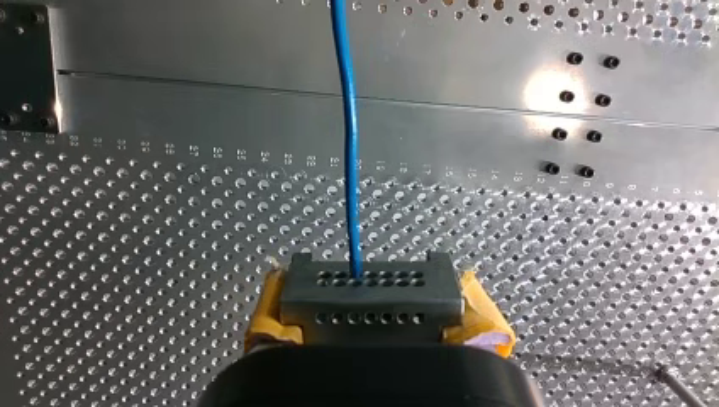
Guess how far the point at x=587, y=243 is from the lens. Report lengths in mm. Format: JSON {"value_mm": 464}
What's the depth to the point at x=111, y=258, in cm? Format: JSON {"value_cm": 46.4}
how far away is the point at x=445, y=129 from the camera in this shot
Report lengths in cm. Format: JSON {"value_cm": 43.1}
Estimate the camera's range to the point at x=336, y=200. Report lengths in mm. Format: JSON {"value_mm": 449}
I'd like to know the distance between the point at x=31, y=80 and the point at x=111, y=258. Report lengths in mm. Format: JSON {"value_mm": 161}
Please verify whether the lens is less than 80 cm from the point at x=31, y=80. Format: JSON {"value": true}
